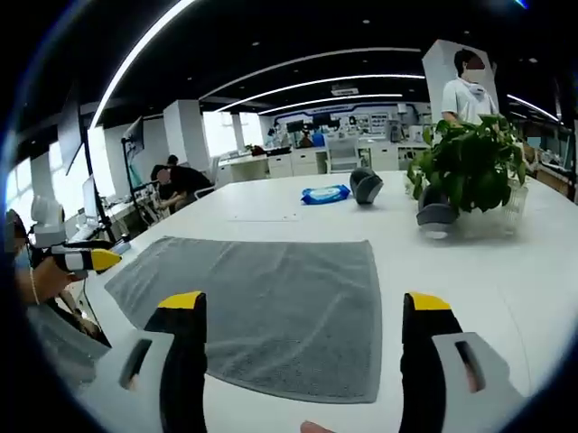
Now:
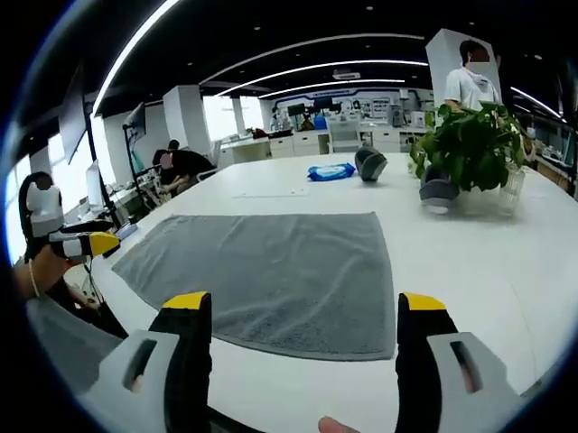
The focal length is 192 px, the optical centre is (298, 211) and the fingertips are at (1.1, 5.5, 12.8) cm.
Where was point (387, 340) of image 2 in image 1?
[370, 383]
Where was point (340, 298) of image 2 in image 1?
[324, 338]
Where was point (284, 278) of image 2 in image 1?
[270, 312]
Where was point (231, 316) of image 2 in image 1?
[214, 349]
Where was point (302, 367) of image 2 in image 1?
[280, 406]
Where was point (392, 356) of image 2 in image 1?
[373, 400]
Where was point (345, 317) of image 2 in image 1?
[328, 358]
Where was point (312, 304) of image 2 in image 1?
[295, 343]
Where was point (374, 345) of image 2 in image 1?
[356, 390]
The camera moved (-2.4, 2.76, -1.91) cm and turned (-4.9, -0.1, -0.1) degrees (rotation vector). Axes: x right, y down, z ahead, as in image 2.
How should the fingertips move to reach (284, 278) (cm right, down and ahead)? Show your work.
Same point in image 1: (270, 312)
Lens distortion: too large to triangulate
Estimated depth: about 29.9 cm
Right of the camera: about -2.2 cm
Down from the camera: about 11.0 cm
From the fingertips = (right, down, depth) - fingertips = (-2.2, 11.0, 29.9) - (1.1, 5.5, 12.8) = (-3.3, 5.5, 17.1) cm
Between the fingers? no
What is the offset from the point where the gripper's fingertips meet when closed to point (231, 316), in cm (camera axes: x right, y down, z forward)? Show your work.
Same point in image 1: (214, 349)
Lens distortion: too large to triangulate
Estimated depth: about 23.7 cm
Right of the camera: about -9.8 cm
Down from the camera: about 15.4 cm
From the fingertips = (right, down, depth) - fingertips = (-9.8, 15.4, 23.7) - (1.1, 5.5, 12.8) = (-10.9, 9.9, 10.9) cm
Between the fingers? no
